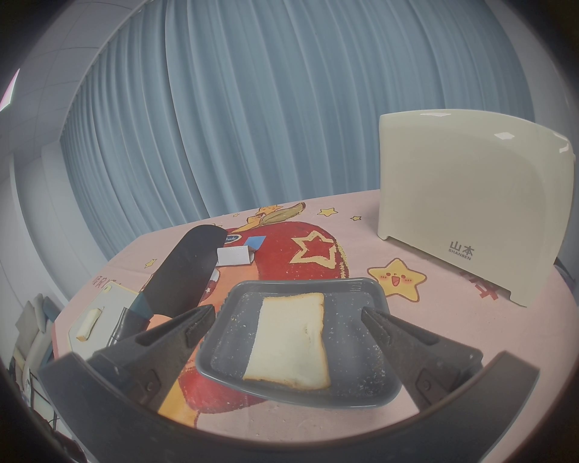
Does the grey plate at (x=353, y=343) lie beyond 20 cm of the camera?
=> nope
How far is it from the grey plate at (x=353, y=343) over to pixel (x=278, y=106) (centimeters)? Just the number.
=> 94.7
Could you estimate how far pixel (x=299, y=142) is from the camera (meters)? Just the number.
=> 0.774
